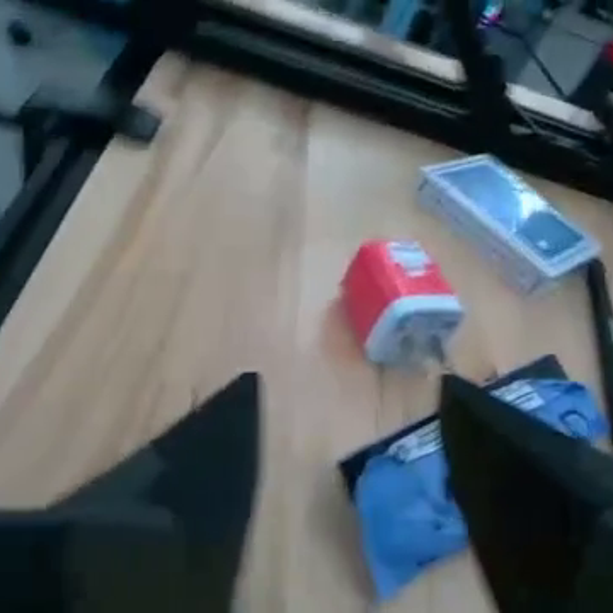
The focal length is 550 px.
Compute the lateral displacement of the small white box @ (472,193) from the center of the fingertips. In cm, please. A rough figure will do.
right by 8

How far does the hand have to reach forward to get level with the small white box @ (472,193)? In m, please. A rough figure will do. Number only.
0.20

